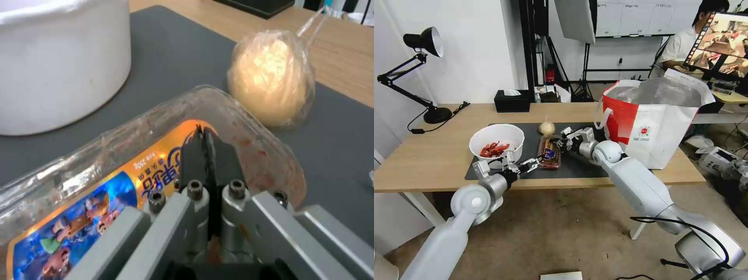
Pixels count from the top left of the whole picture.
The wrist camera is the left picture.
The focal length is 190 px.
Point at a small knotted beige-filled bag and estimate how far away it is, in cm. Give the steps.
Pixel: (272, 78)
Endpoints: (232, 55), (314, 70)
Span in pixels = √((314 − 232)² + (70 − 55)²) = 83 px
Physical span ≈ 7.9 cm
Depth = focal length × physical span / span in pixels = 190 × 7.9 / 83 = 18.1 cm
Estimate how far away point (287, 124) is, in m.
0.188
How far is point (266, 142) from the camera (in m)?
0.171
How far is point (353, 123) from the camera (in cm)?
19.8
